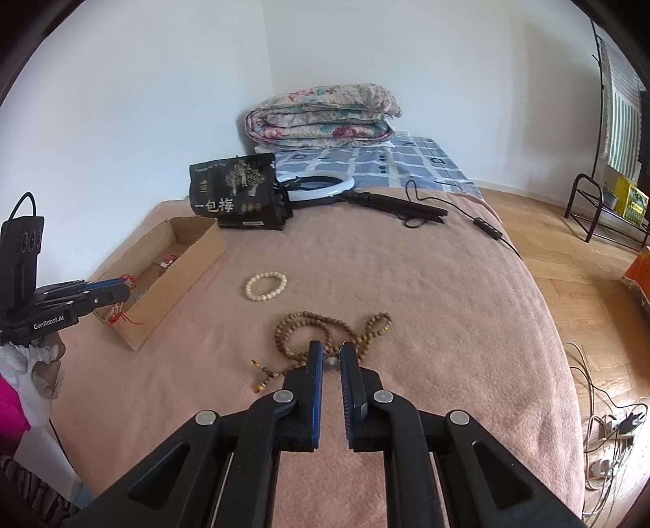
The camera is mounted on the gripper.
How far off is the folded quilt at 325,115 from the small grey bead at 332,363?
About 112.2 centimeters

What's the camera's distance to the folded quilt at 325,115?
About 97.4 centimeters

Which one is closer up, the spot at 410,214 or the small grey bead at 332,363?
The small grey bead at 332,363

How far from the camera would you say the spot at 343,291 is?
About 33.2 centimeters

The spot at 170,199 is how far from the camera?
About 73.6 centimeters

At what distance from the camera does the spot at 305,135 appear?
About 104.1 centimeters

